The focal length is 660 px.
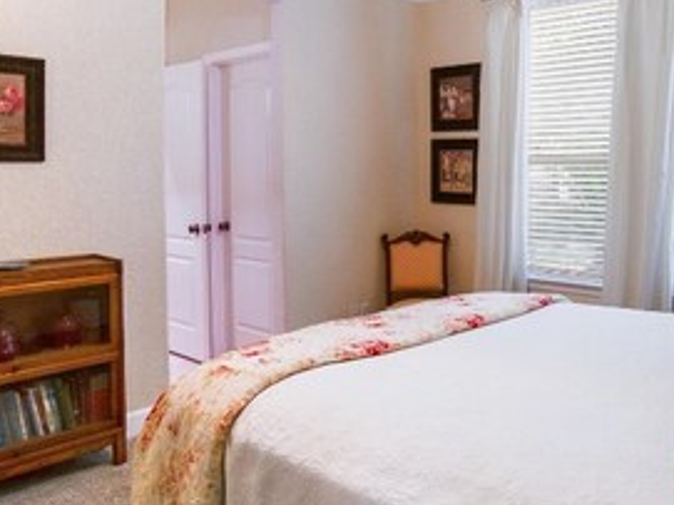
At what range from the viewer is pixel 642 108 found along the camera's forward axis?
3.22m

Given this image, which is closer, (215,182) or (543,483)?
(543,483)

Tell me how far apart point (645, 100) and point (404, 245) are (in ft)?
6.06

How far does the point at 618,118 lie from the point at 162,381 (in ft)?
8.93

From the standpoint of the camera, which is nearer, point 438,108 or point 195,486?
point 195,486

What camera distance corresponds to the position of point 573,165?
12.2ft

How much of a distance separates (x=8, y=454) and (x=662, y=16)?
3523 mm

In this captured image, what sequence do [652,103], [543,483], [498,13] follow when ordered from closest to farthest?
1. [543,483]
2. [652,103]
3. [498,13]

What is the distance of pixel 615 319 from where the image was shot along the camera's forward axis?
232 centimetres

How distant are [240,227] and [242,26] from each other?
1358 mm

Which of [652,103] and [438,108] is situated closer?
[652,103]

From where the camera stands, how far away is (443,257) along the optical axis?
172 inches

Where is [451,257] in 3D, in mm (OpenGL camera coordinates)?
(788, -28, -4439)

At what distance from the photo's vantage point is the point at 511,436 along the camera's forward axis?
4.54ft

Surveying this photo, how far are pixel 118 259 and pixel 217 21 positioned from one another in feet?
7.17

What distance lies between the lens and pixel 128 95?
136 inches

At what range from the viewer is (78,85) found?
10.9 feet

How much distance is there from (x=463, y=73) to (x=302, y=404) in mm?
3094

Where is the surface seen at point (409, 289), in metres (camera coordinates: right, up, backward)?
(0.50, -0.23, -4.38)

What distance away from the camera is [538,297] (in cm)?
269

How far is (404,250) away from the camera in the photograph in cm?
442

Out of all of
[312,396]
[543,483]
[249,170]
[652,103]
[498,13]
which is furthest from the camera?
[249,170]

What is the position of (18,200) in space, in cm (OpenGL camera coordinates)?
(-130, 25, -324)
